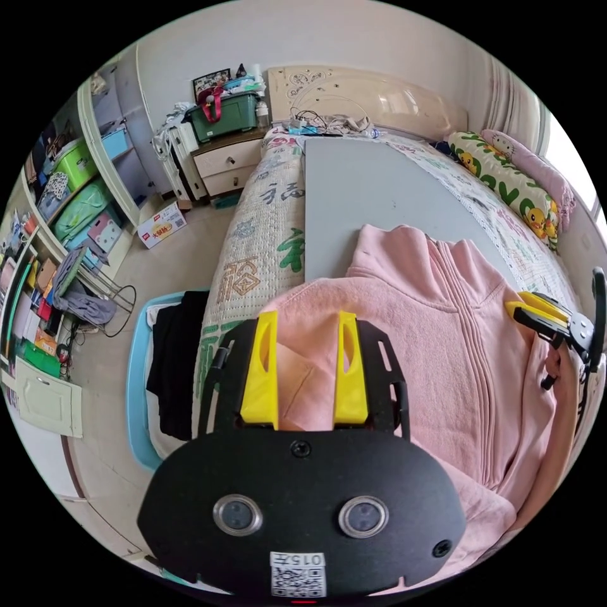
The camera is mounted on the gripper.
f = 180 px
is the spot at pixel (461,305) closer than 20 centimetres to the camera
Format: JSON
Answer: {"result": false}
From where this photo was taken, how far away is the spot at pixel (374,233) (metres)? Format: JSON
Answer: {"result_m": 0.332}
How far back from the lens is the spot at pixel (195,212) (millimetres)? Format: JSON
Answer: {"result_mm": 1668}
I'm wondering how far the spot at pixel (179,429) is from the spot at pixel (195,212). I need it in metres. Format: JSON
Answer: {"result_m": 2.172}
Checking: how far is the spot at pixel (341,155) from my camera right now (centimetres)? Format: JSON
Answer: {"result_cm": 66.6}
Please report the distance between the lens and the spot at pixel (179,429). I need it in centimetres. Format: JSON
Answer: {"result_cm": 41.6}
